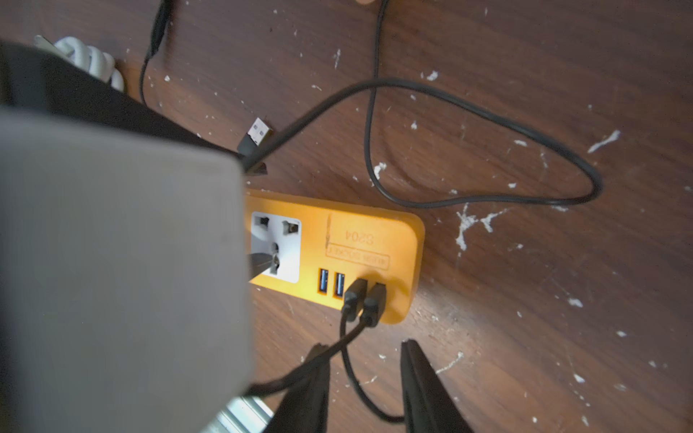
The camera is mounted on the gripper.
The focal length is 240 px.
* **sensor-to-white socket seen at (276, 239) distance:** 14 centimetres
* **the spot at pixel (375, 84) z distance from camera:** 14 centimetres
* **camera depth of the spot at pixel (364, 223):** 12 centimetres
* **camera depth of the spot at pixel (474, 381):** 14 centimetres
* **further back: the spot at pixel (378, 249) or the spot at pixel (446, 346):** the spot at pixel (446, 346)
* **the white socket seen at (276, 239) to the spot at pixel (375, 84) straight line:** 10 centimetres
